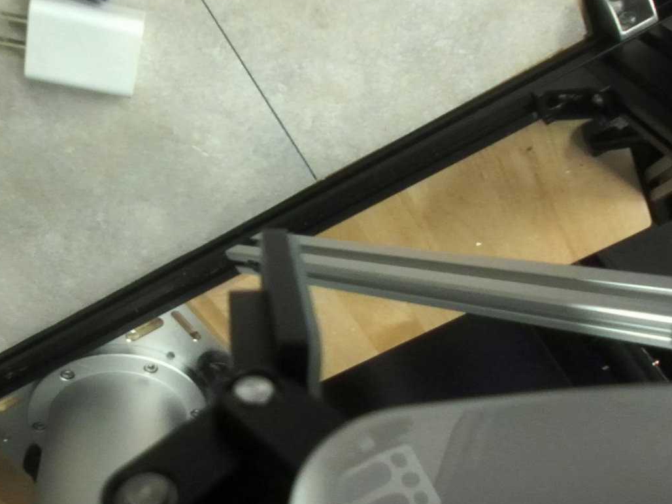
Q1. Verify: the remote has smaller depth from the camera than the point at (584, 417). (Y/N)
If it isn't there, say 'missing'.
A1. missing

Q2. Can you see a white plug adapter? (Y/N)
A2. Y

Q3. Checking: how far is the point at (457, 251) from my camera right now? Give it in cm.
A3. 45.7 cm

